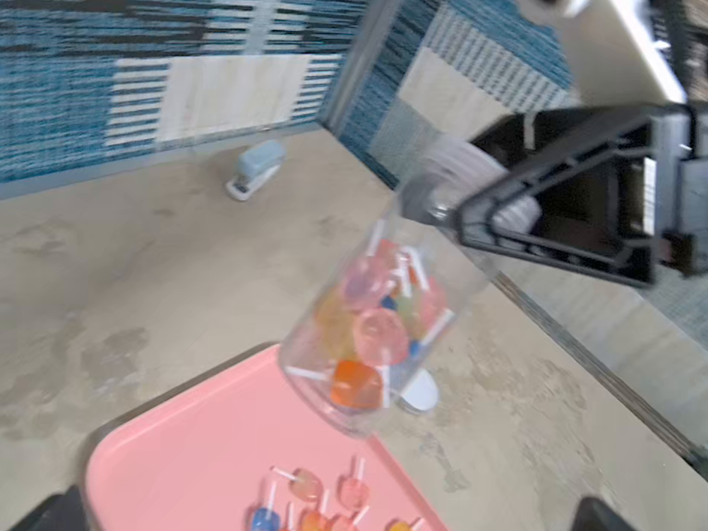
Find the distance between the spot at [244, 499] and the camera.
The spot at [244, 499] sits about 37.6 cm away.
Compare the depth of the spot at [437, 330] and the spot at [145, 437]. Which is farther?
Farther: the spot at [145, 437]
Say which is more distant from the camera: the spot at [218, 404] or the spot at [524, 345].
The spot at [524, 345] lies farther out.
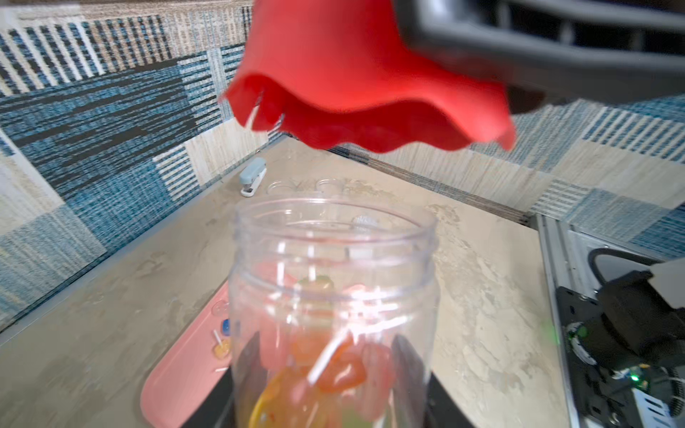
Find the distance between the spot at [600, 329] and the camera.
The spot at [600, 329] sits about 33.0 cm away.
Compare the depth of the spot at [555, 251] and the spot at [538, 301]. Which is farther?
Farther: the spot at [555, 251]
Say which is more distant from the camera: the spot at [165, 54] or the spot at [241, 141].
The spot at [241, 141] lies farther out.
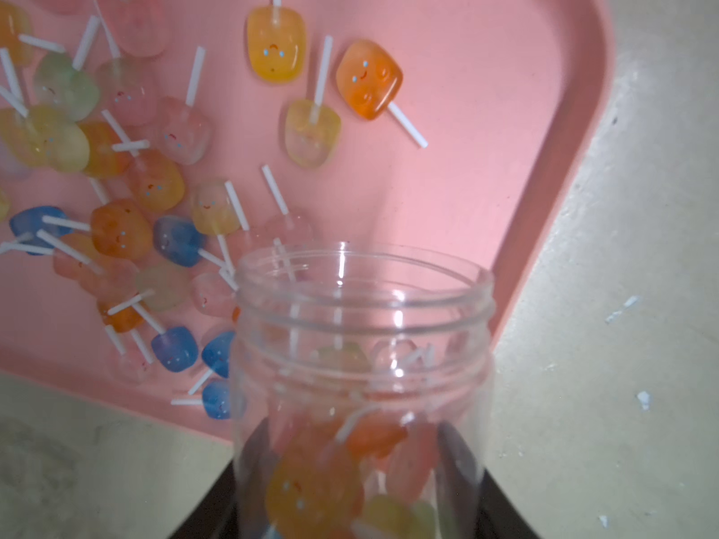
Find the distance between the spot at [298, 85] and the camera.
The spot at [298, 85] sits about 11.4 cm away.
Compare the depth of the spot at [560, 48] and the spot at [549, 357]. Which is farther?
Farther: the spot at [549, 357]
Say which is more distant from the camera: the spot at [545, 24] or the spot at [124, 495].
The spot at [124, 495] lies farther out.
